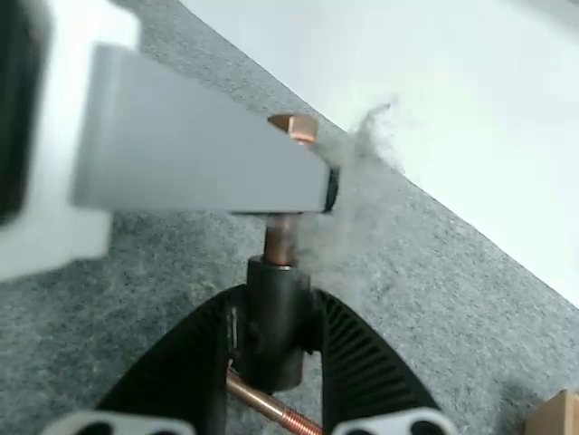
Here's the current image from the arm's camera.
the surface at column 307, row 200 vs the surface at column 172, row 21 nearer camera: the surface at column 307, row 200
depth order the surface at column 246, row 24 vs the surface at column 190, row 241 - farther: the surface at column 246, row 24
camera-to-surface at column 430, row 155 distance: 455 mm
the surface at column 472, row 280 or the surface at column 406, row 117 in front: the surface at column 472, row 280
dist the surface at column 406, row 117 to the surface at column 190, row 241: 297 mm
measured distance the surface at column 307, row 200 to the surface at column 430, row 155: 389 mm
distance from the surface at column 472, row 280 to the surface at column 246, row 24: 423 mm
